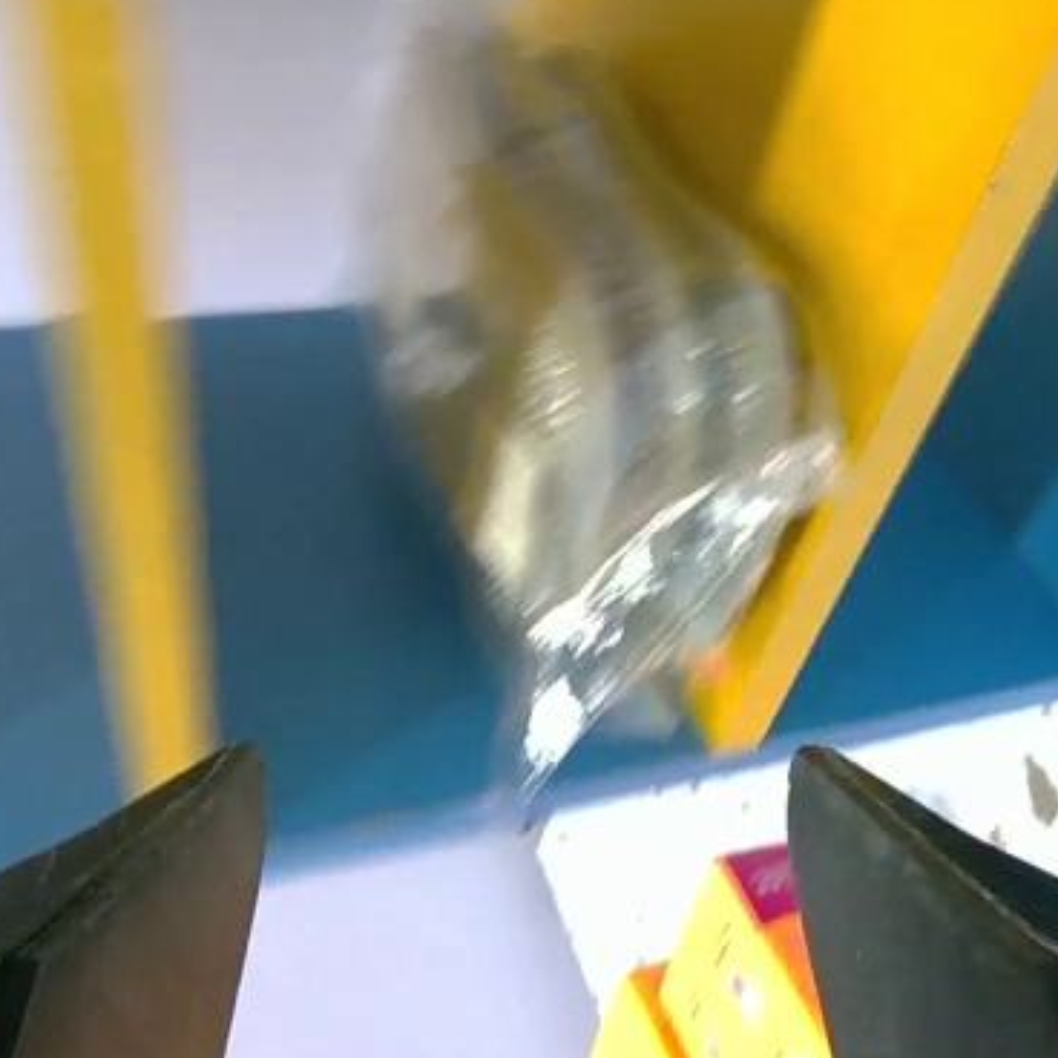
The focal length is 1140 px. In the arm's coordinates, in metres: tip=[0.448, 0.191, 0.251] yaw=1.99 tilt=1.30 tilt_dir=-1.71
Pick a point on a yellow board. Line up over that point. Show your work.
Yellow board: pixel (944, 248)
Spot straight below the gripper: right of the image
Error right in the image ≈ -0.031 m
Error up in the image ≈ 0.066 m
Image right, in the arm's axes = (cos(yaw), sin(yaw)) = (cos(1.99), sin(1.99)) = (-0.407, 0.913)
Image up, in the arm's axes = (-sin(yaw), cos(yaw)) = (-0.913, -0.407)
Move = error right × image right + error up × image up = -0.031 × (-0.407, 0.913) + 0.066 × (-0.913, -0.407) = (-0.048, -0.055) m
New position = tip + move = (0.448, 0.191) + (-0.048, -0.055) = (0.400, 0.136) m
Distance to move = √((-0.048)² + (-0.055)²) = 0.073 m
Already lined up (within 0.02 m)? 0.073 ≥ 0.02, so no
